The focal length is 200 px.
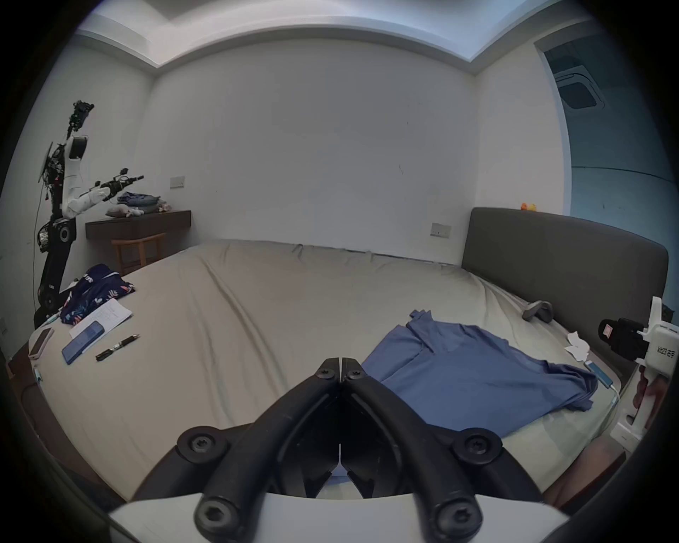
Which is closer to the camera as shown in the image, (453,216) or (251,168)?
(251,168)

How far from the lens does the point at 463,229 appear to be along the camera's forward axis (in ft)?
4.660

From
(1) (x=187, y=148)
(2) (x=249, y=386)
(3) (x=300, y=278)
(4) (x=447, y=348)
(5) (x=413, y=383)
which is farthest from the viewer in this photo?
(1) (x=187, y=148)

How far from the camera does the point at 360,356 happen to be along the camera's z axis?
406 millimetres

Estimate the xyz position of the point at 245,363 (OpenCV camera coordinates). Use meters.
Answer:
(-0.182, 0.176, 0.335)

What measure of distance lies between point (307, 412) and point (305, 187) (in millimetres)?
1423

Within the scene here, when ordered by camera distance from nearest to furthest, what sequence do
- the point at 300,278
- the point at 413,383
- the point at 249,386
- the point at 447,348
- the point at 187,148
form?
the point at 249,386 → the point at 413,383 → the point at 447,348 → the point at 300,278 → the point at 187,148

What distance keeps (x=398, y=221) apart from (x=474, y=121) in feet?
3.910

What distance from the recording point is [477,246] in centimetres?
125.7

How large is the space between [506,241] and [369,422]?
137.7cm

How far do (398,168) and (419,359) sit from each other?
4.304 ft

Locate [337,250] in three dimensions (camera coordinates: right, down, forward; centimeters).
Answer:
(-1.6, -15.7, 141.7)

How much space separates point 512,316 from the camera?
627 mm

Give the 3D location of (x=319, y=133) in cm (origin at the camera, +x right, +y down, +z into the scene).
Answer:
(-14.4, -97.6, 119.1)

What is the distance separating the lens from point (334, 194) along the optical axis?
133.3cm

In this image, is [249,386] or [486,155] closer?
[249,386]

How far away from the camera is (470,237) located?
1355mm

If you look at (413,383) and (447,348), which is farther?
(447,348)

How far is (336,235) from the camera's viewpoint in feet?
4.674

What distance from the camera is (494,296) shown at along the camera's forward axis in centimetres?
82.8

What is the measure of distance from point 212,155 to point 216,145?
0.275ft

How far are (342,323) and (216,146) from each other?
1.595 metres

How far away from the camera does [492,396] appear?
0.283 meters
